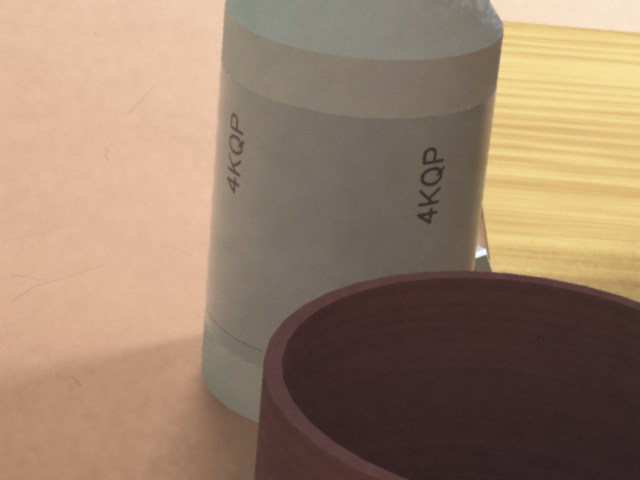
In terms of distance from the camera, by what margin does the spot at (213, 441) exceed the spot at (523, 428)? Round it.

8 cm

In terms of distance from the camera, by what margin does the spot at (548, 262) exceed the spot at (46, 377)? Round it.

8 cm

In terms of distance from the camera, by what margin does the spot at (274, 312) exceed the spot at (369, 430)? Round it.

8 cm

Depth reading at the spot at (321, 282)? Round it.

45 cm

Measure the straight-line distance from the spot at (46, 377) to the spot at (523, 428). Round it.

15 cm

Could you tell me how far apart the spot at (548, 262) and the spot at (213, 441) really are? Round it.

14 cm

